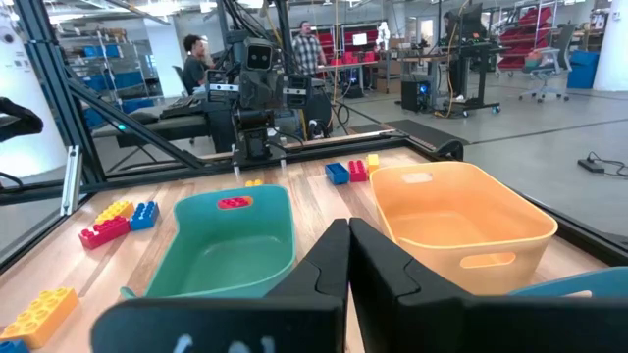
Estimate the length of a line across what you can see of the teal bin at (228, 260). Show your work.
Actual span ≈ 14.8 cm
Edges: (172, 241), (293, 241)
Span in the image = 293 - 172 = 121 px
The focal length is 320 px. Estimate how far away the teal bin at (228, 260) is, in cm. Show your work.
Distance from the camera = focal length · actual span / span in the image = 320 · 14.8 / 121 = 39.1 cm
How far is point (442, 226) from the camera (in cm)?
43.6
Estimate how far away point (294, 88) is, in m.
0.593
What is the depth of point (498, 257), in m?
0.284
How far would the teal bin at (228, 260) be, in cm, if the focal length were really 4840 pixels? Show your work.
Distance from the camera = focal length · actual span / span in the image = 4840 · 14.8 / 121 = 592.0 cm
